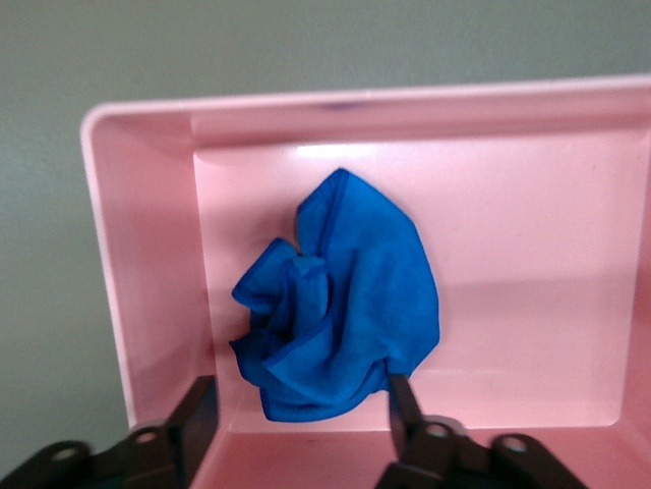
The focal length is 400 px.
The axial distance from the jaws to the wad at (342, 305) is 0.09 meters.
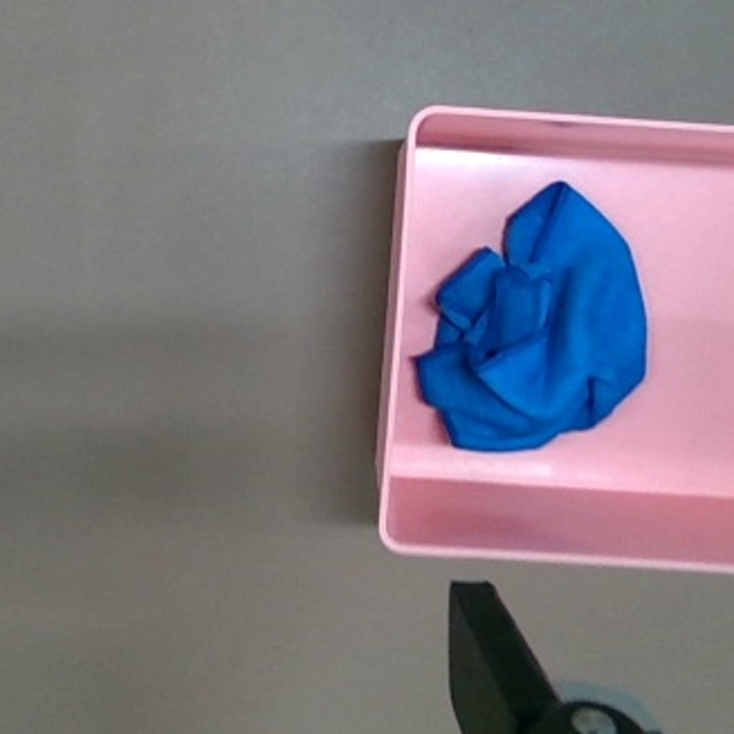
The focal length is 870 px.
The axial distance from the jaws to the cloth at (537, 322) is 0.36 meters.
